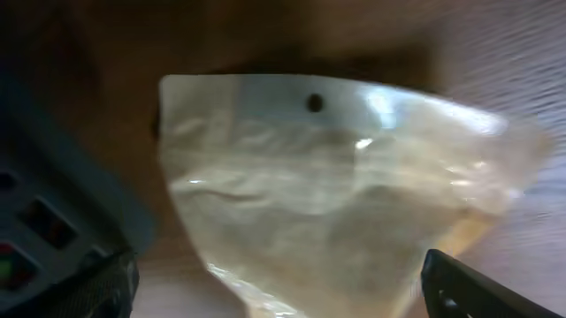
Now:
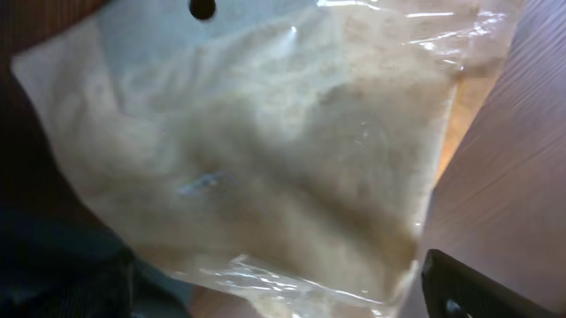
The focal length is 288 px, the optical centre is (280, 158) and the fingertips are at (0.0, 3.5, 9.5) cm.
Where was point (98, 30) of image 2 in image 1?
[237, 85]
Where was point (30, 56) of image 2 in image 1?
[177, 76]
